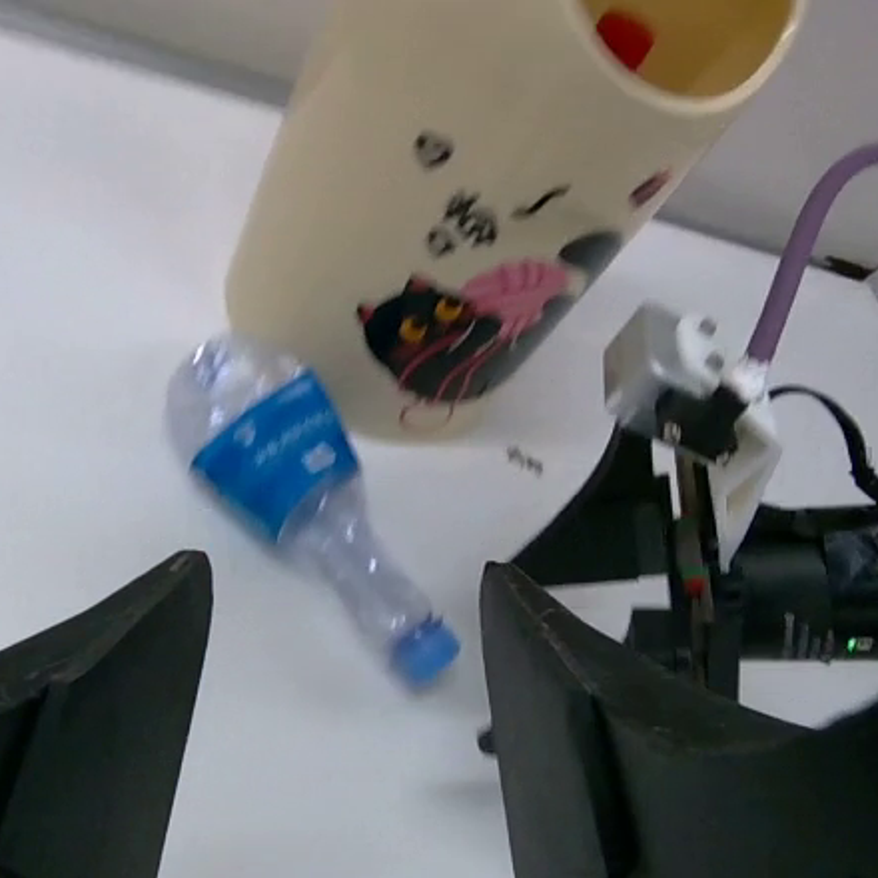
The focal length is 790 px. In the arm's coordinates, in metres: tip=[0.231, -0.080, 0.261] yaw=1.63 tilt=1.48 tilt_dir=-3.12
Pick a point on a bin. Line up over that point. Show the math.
Bin: pixel (493, 200)
Spot straight below the gripper: (125, 814)
Gap right in the picture ≈ 0.083 m
Gap up in the picture ≈ 0.224 m
Picture right, in the arm's axes = (cos(yaw), sin(yaw)) = (cos(1.63), sin(1.63)) = (-0.059, 0.998)
Picture up, in the arm's axes = (-sin(yaw), cos(yaw)) = (-0.998, -0.059)
Move = gap right × picture right + gap up × picture up = 0.083 × (-0.059, 0.998) + 0.224 × (-0.998, -0.059) = (-0.228, 0.070) m
New position = tip + move = (0.231, -0.080) + (-0.228, 0.070) = (0.003, -0.010) m
Distance to move = √((-0.228)² + 0.070²) = 0.239 m
Lined up to begin with (within 0.02 m)? 0.239 ≥ 0.02, so no
